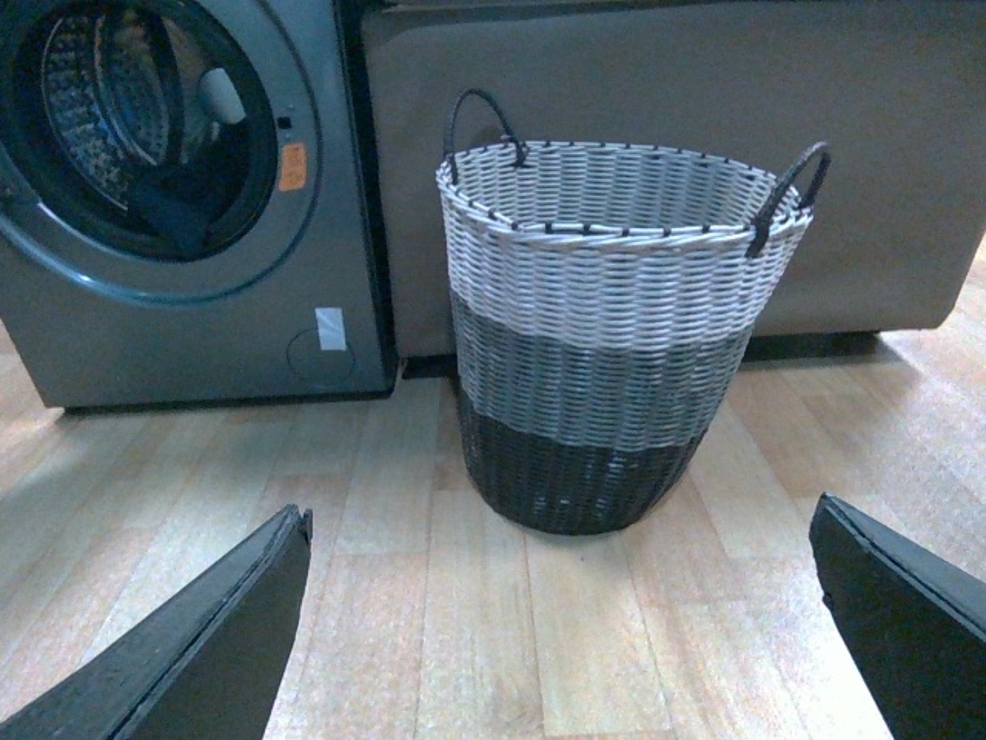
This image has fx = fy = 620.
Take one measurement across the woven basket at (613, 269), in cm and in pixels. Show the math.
True span ≈ 52.8 cm
Edges: (576, 532), (636, 145)
Apparent span = √((636 - 576)² + (532 - 145)²) = 392 px
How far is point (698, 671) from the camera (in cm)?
62.3
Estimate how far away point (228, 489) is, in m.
0.871
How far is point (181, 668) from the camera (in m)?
0.068
